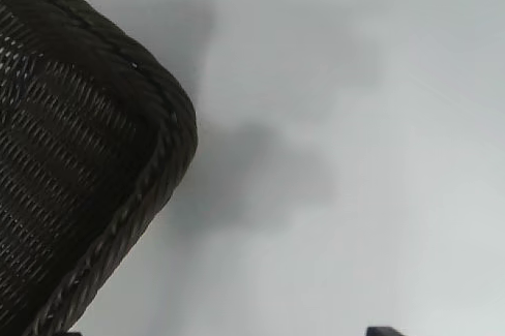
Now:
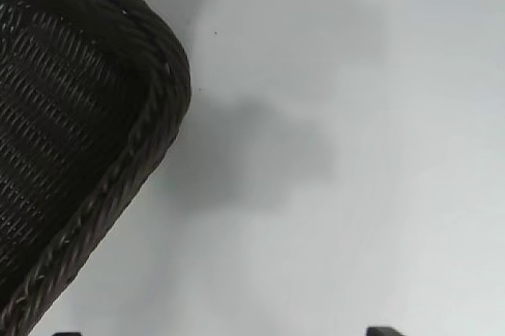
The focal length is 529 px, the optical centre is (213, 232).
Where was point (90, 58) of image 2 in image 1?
[100, 104]
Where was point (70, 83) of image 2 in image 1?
[81, 126]
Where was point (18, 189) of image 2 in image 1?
[28, 228]
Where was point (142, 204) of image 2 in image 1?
[148, 242]
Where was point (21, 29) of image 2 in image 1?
[34, 76]
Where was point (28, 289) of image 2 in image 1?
[38, 329]
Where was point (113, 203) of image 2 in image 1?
[122, 244]
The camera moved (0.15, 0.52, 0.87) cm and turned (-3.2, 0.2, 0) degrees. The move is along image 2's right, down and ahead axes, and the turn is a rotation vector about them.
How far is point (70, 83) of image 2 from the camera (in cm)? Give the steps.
Same point in image 1: (81, 126)
Lens distortion: small
With the camera's turn undone = (81, 126) rotated by (3.2, -0.2, 0) degrees = (77, 95)
Shift in y = 95 - 83 = 12 px
Pixels from centre = 95 - 232 = -137 px
Depth = (focal length · move down - pixels from centre · move ahead) / shift = (529 · 0.52 - (-137) · 0.87) / 12 = (275.08 - (-119.19)) / 12 = 394.27 / 12 = 32.9 cm
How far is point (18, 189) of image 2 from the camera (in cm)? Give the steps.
Same point in image 1: (28, 228)
Lens distortion: small
With the camera's turn undone = (28, 228) rotated by (3.2, -0.2, 0) degrees = (26, 198)
Shift in y = 198 - 189 = 9 px, too small to triangulate
Depth ≈ 34.6 cm
